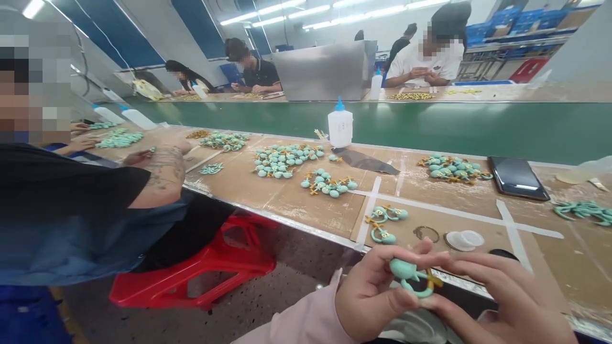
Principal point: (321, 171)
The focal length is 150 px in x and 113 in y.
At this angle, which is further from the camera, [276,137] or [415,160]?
[276,137]

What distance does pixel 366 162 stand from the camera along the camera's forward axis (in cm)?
48.0

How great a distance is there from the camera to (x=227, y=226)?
0.912m

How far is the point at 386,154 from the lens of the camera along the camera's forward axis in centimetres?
49.9

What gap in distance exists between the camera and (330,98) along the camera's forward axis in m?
1.061

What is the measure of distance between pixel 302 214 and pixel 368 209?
15.3 centimetres

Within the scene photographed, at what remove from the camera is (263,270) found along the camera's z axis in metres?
0.846

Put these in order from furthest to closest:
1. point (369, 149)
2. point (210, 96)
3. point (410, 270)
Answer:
point (210, 96) → point (369, 149) → point (410, 270)

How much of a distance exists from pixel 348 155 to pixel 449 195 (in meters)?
0.306

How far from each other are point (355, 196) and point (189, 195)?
1.737 feet

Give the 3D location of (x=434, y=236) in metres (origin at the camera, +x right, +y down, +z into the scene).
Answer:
(0.215, 0.164, 0.288)

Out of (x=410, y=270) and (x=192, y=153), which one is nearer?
(x=410, y=270)

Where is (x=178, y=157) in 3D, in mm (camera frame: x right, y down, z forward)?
(-414, -56, 438)

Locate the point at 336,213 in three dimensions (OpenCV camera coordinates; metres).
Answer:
(0.034, 0.128, 0.353)

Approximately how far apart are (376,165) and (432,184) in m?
0.155

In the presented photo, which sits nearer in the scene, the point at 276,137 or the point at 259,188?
the point at 259,188

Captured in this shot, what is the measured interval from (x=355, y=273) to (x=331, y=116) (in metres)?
0.490

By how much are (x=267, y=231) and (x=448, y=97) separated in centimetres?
156.5

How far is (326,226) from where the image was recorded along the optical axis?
33.2 centimetres

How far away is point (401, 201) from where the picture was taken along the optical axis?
35.2 cm

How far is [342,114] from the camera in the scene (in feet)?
1.542

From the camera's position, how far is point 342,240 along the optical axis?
30.3 centimetres

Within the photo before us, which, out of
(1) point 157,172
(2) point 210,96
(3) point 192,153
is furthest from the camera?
(2) point 210,96
